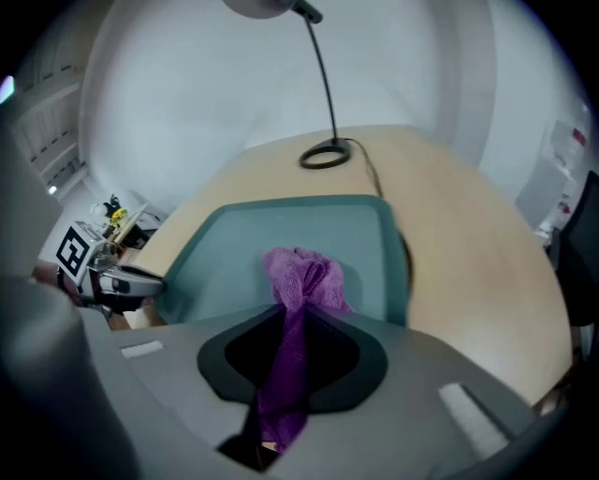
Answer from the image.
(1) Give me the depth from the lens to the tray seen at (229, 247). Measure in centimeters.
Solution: Close to 20.8 centimeters.
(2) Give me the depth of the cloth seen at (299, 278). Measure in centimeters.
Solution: Close to 10.6 centimeters.
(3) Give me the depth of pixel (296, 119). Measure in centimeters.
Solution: Close to 60.4 centimeters.
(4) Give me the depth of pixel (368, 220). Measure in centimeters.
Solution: Close to 18.1 centimeters.
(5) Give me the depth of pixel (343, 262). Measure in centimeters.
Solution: Close to 14.8 centimeters.
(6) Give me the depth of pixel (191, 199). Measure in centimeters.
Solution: Close to 43.7 centimeters.
